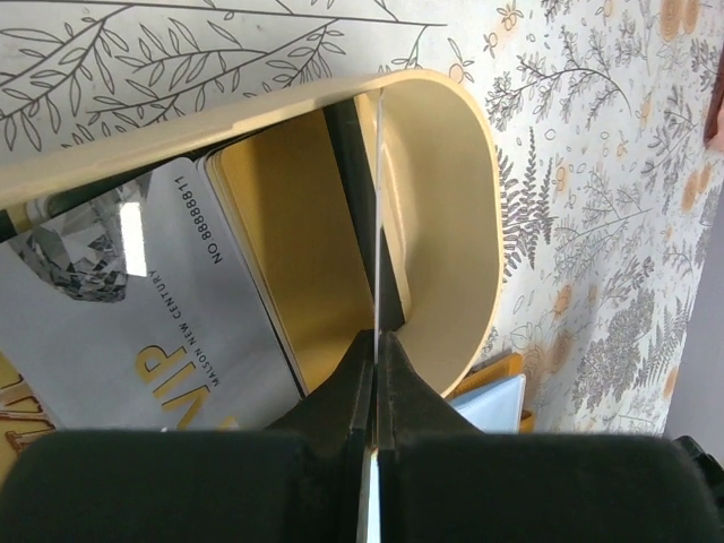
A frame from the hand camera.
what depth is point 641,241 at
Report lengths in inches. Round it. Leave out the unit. 15
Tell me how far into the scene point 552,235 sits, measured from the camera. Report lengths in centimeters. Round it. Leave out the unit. 28
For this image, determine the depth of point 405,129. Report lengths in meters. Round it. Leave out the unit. 0.16
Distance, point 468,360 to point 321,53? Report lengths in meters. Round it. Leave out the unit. 0.11
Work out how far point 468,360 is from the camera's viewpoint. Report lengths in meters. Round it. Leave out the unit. 0.16
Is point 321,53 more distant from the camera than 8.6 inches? No
